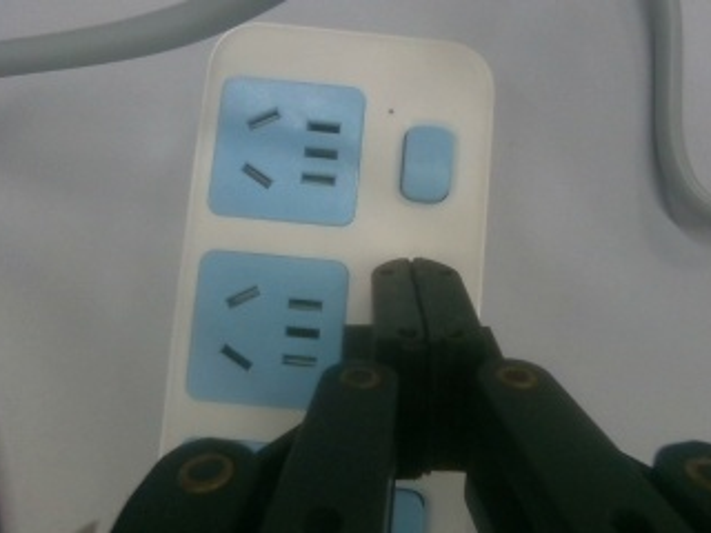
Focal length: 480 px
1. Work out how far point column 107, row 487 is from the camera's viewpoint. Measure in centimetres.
The depth is 13.5cm.
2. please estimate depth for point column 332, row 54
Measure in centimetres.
I'd say 11.6cm.
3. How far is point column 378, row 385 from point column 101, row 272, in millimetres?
Looks like 104mm.
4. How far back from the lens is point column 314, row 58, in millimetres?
Somewhere near 116mm.
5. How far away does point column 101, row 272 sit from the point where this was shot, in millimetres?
139mm from the camera.
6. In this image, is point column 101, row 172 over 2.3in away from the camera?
Yes
